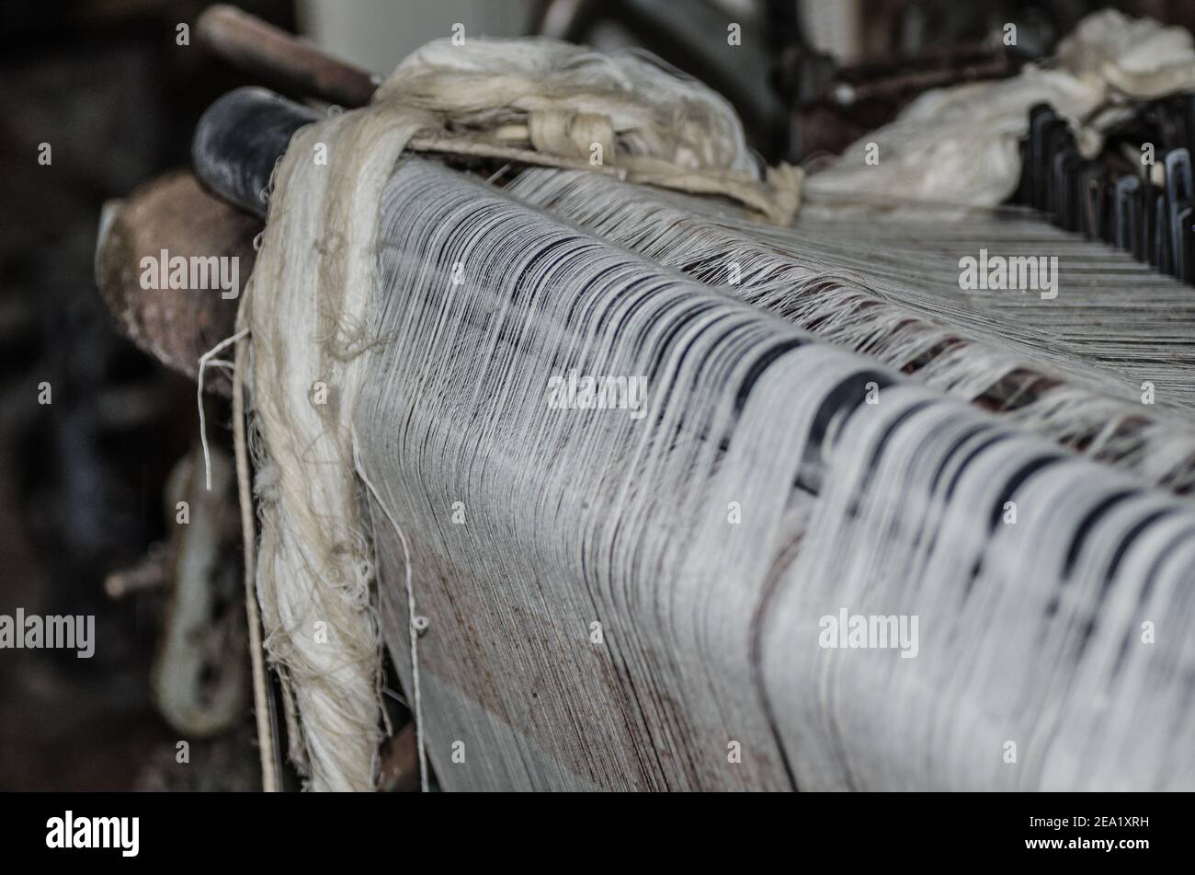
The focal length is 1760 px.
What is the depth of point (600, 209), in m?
0.998
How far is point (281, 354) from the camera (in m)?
0.946
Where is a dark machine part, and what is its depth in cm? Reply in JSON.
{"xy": [245, 143], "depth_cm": 107.0}
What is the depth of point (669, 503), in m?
0.789
